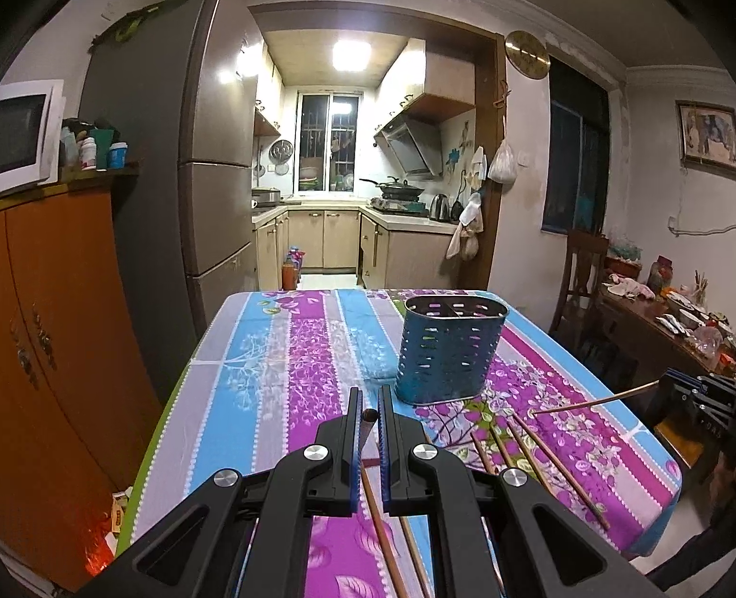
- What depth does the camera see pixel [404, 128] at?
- I'd estimate 2.150 metres.
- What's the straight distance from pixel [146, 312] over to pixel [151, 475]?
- Just about 0.776 metres.
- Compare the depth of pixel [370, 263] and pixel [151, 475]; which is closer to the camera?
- Pixel [151, 475], I think.
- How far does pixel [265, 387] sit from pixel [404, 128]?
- About 2.382 metres.
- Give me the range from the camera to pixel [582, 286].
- That's 1.746 metres.
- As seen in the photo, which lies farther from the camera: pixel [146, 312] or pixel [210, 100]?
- It would be pixel [146, 312].
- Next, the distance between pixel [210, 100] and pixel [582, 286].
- Somewhere around 2.388 metres.
